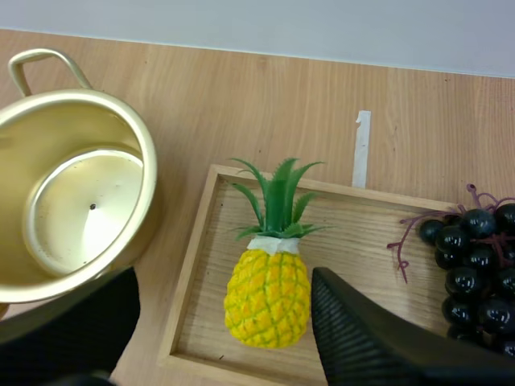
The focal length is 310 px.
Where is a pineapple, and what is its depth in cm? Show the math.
Pixel: (267, 299)
Edge pixels: (268, 348), (279, 165)
Apparent size = √((279 - 268)² + (348 - 165)²) = 183 px
Actual size ≈ 11.5 cm
Depth = focal length × actual size / apparent size = 310 × 11.5 / 183 = 19.5 cm
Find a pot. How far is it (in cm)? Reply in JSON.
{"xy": [79, 164], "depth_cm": 29.7}
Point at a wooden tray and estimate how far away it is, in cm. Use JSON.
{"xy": [199, 345], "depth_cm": 23.9}
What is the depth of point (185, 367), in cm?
22.1
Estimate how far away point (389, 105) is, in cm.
30.8
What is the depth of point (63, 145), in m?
0.284
